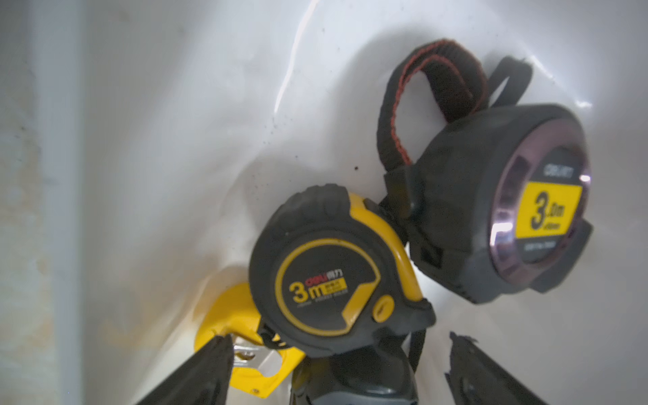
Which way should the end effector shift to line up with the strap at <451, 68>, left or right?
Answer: Compared with the jaws, the strap at <451, 68> is off to the right.
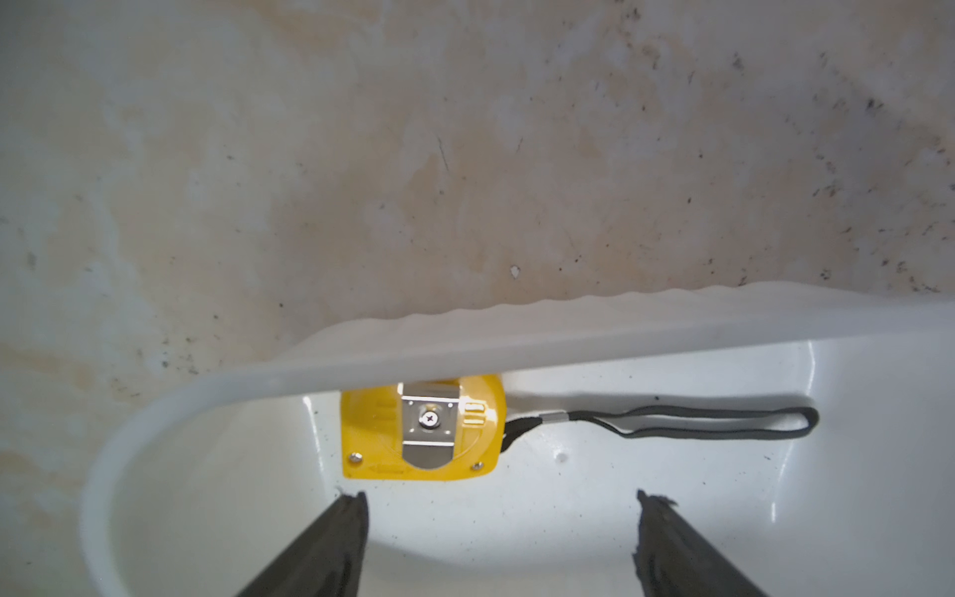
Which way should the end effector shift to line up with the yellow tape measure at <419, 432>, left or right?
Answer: Compared with the jaws, the yellow tape measure at <419, 432> is off to the left.
